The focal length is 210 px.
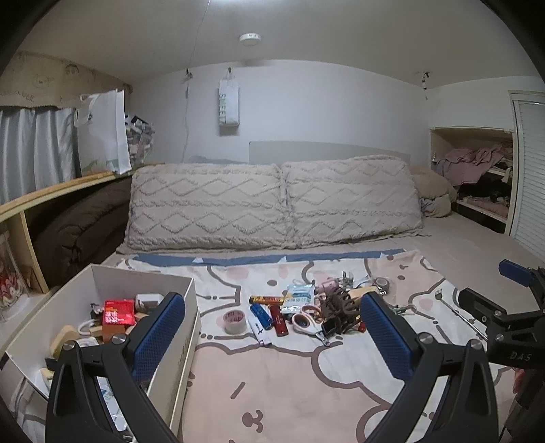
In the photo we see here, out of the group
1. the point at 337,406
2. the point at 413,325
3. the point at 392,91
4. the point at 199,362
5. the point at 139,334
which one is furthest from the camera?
the point at 392,91

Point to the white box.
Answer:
(186, 327)

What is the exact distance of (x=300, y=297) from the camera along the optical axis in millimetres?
426

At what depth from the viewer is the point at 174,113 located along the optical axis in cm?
106.2

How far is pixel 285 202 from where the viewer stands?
84.1 centimetres

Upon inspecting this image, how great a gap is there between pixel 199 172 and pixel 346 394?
2.752ft

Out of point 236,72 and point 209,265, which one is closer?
point 209,265

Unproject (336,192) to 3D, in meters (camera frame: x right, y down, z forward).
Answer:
(0.271, -0.171, 0.824)

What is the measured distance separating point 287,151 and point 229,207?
648 millimetres

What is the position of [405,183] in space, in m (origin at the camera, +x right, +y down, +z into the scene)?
(0.650, -0.242, 0.838)

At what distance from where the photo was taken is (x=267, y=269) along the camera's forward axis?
54.5 centimetres

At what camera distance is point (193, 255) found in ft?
2.251

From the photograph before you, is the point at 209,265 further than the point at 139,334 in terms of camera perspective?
Yes

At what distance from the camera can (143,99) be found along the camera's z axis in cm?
99.9

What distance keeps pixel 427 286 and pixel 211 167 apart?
2.852 feet

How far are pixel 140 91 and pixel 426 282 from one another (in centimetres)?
179.0

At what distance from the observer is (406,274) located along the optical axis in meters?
0.504

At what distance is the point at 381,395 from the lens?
20.3 centimetres
